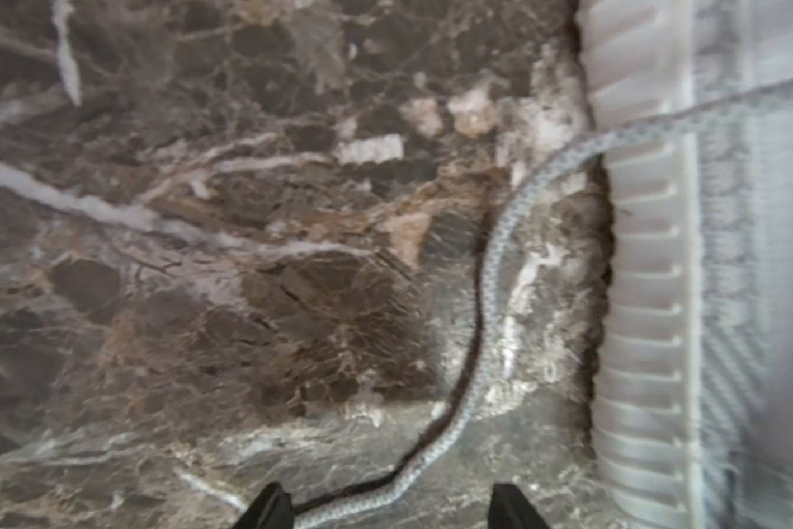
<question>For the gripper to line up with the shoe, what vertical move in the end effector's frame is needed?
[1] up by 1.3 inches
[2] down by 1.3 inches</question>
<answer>[1]</answer>
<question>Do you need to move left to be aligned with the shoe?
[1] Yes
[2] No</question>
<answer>[2]</answer>
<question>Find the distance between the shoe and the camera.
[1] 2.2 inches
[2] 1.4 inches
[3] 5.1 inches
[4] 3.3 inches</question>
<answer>[4]</answer>
